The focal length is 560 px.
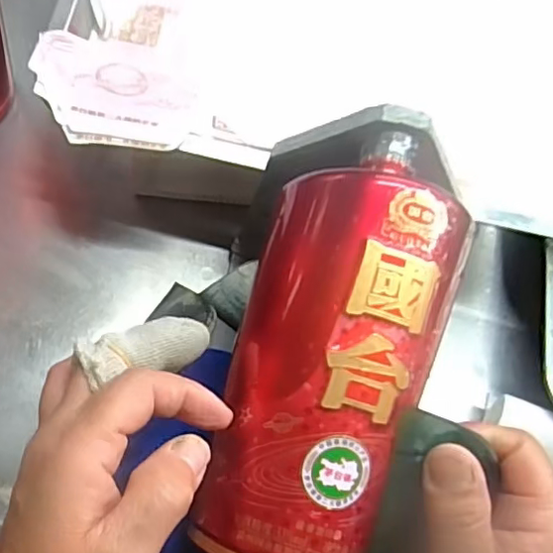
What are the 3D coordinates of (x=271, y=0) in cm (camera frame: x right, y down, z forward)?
(-1.2, -17.5, 42.7)

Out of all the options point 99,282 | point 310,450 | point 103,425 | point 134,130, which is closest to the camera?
point 103,425

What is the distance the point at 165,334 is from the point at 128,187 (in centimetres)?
18.7

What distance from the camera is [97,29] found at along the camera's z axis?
1.201 ft

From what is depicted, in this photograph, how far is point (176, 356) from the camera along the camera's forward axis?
233 mm

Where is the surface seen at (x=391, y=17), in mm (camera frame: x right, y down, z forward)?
(67, -165, 450)

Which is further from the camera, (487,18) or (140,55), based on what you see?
(487,18)

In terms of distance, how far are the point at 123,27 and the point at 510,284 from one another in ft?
0.980

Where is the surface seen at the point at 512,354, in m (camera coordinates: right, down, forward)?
(0.146, 0.056, 0.408)

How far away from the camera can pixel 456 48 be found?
0.452 m

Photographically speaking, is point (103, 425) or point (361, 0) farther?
point (361, 0)

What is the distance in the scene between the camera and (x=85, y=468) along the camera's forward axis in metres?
0.173

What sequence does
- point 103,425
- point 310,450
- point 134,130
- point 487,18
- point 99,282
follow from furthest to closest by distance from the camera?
point 487,18 → point 99,282 → point 134,130 → point 310,450 → point 103,425

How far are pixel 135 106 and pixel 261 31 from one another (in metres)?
0.119

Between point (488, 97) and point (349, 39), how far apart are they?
0.097m

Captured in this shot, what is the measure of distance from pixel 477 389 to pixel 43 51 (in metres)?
0.340

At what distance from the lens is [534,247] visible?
1.381 ft

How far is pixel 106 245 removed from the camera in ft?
1.201

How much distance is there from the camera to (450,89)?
1.439 feet

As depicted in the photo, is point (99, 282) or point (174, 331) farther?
point (99, 282)

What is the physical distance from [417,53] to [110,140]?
0.755 feet

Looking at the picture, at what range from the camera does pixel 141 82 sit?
35.4 cm

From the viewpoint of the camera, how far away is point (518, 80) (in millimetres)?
445
